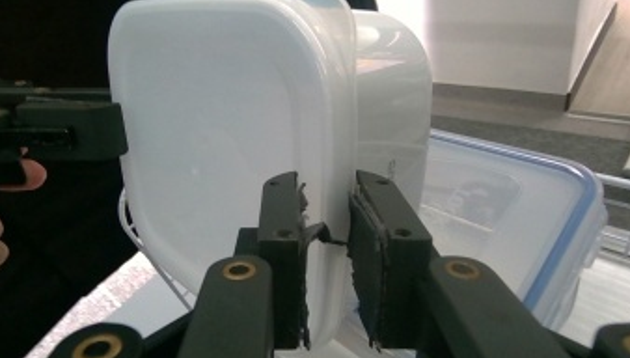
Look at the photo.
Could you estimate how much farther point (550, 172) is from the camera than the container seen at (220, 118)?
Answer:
5.3 centimetres
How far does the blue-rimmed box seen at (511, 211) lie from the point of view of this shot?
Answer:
18.7 centimetres
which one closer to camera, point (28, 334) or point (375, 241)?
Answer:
point (375, 241)
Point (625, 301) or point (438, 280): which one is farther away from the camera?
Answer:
point (625, 301)
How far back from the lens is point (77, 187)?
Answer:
115.9 centimetres
